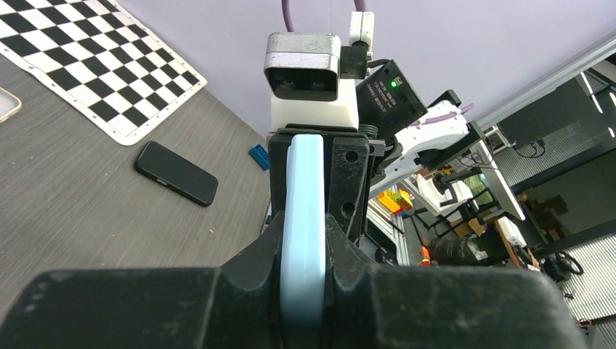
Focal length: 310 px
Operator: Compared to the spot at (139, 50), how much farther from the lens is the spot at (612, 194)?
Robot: 309.6 cm
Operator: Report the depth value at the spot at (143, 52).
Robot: 69.8 cm
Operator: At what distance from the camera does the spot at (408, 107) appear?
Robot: 26.9 cm
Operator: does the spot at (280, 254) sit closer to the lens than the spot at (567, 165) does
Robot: yes
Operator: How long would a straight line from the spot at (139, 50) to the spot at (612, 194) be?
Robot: 514.7 cm
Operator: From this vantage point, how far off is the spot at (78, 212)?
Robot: 43.4 cm
